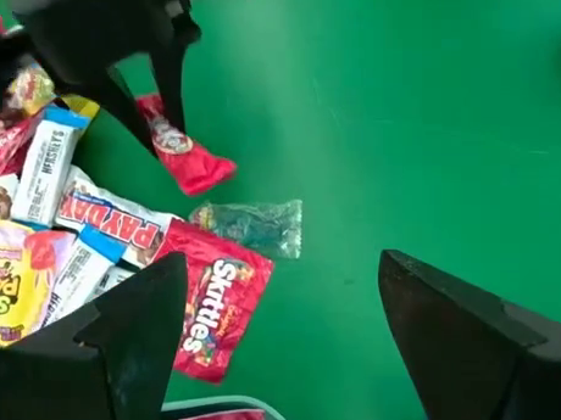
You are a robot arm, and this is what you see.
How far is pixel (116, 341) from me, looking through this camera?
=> ~6.1 centimetres
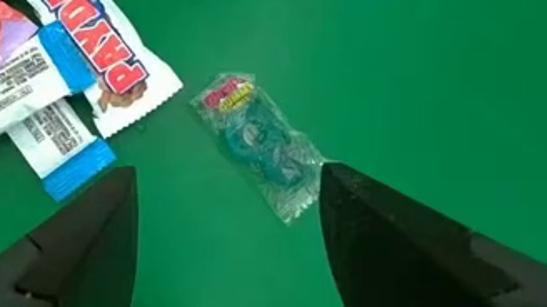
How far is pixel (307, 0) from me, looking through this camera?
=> ~28.0 centimetres
